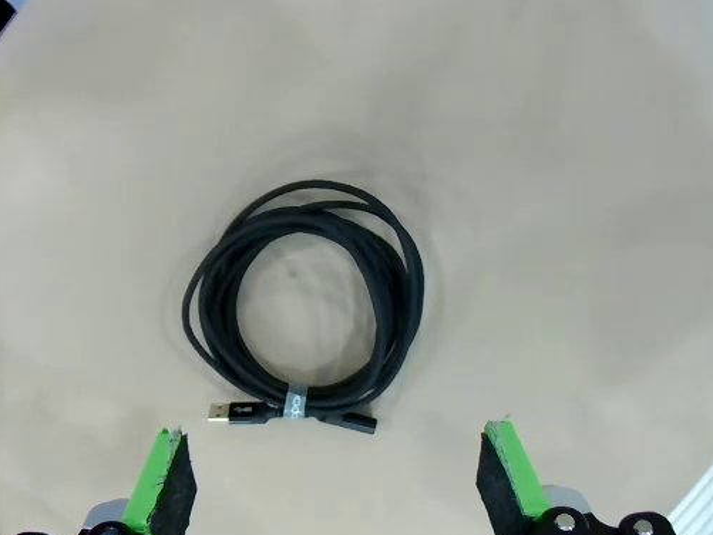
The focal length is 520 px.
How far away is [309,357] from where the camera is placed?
0.293m

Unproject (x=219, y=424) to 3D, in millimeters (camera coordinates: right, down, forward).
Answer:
(-83, 95, 295)

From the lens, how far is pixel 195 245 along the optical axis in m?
0.283

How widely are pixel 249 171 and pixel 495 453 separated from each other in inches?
8.29

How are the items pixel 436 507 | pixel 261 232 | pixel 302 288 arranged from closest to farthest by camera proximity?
pixel 261 232
pixel 302 288
pixel 436 507

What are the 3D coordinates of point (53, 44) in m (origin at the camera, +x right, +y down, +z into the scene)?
(-0.187, -0.143, 0.263)

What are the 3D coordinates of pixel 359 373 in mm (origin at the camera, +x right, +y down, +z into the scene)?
(2, 59, 284)

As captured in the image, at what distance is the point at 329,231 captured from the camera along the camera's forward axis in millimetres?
264

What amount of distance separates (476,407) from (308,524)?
0.435 ft

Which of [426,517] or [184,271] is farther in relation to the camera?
[426,517]

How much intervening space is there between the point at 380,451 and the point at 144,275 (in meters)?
0.177

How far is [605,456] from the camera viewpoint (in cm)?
31.4

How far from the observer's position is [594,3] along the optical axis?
28.0cm

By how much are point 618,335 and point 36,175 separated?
0.381 meters

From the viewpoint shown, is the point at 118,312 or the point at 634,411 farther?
the point at 634,411

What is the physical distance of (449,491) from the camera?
1.013ft

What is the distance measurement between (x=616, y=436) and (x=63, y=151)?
1.326 ft

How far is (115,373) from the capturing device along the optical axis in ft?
0.944

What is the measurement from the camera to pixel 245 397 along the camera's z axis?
0.964ft

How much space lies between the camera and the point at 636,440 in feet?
1.031

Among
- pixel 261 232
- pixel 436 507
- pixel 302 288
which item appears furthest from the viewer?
pixel 436 507

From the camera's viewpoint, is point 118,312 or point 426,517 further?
point 426,517

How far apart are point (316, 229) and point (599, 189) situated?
0.175 meters
